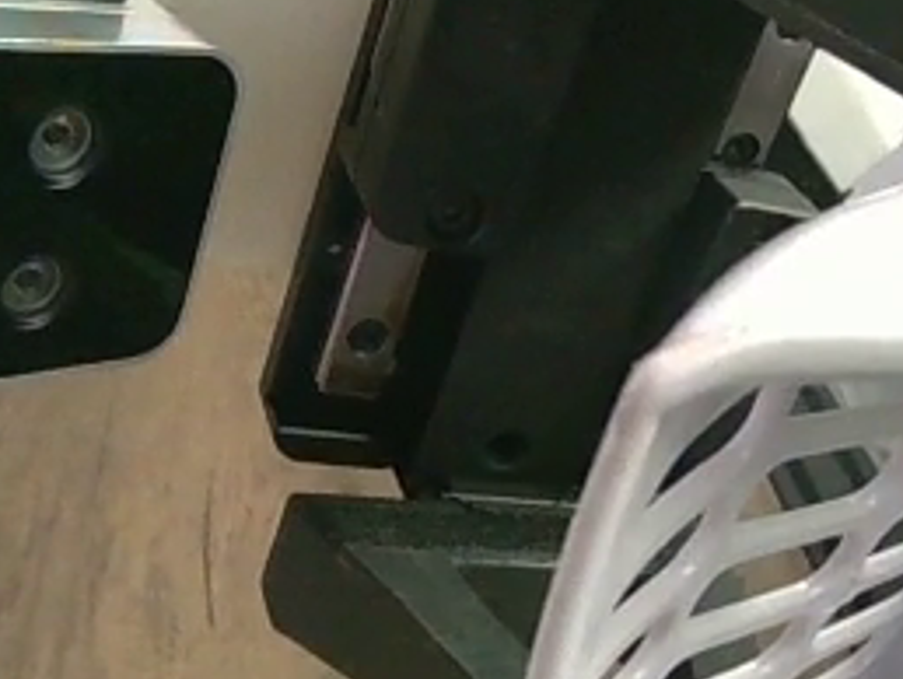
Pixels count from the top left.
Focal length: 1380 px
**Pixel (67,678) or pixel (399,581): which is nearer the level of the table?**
Pixel (67,678).

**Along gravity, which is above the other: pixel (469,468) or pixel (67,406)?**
Pixel (469,468).

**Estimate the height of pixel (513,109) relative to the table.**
294 millimeters.

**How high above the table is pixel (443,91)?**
296 millimeters.

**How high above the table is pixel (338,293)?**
257 millimeters.

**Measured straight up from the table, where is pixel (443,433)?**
241 millimeters.

